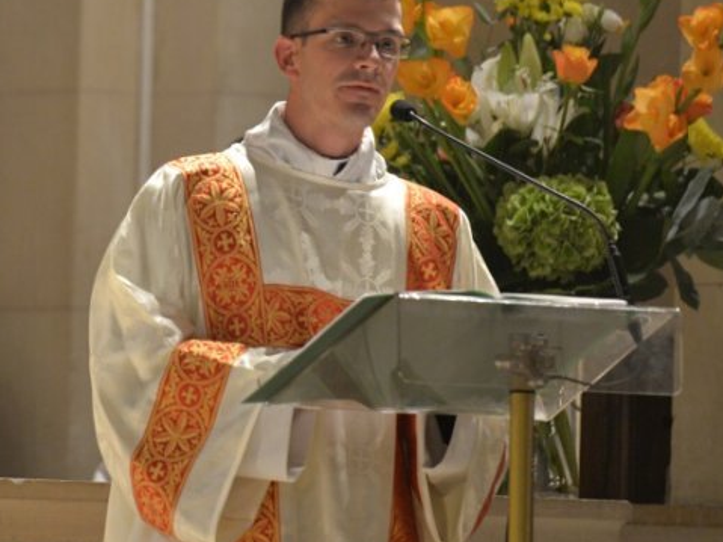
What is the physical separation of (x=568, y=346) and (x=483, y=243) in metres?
4.06

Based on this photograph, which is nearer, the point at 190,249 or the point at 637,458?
the point at 190,249

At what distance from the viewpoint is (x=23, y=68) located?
745 inches

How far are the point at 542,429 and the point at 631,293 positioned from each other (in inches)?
19.2

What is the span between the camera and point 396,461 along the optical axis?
11.9 meters

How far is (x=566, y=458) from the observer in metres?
14.4

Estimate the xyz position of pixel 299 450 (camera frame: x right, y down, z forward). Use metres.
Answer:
(-0.10, 0.28, 11.49)

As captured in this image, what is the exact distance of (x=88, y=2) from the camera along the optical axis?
18744 mm

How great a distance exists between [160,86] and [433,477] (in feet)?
23.9

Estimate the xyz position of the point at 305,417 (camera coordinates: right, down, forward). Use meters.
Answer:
(-0.09, 0.23, 11.57)

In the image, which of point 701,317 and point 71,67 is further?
point 71,67

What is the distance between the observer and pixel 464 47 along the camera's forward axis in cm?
1444

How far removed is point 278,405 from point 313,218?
0.90 meters

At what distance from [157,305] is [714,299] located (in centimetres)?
343

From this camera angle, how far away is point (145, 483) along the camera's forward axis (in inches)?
452

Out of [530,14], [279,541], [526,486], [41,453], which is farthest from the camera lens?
[41,453]

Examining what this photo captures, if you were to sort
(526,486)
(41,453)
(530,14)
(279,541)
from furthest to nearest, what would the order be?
(41,453) > (530,14) > (279,541) > (526,486)

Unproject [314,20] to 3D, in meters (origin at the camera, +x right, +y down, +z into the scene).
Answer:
(-0.08, -0.40, 11.78)

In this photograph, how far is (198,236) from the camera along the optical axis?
1193 centimetres

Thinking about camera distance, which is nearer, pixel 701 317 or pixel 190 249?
pixel 190 249

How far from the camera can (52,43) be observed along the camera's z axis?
18837 mm

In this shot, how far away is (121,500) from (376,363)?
1716 millimetres

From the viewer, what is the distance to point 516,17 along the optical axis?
1467 centimetres
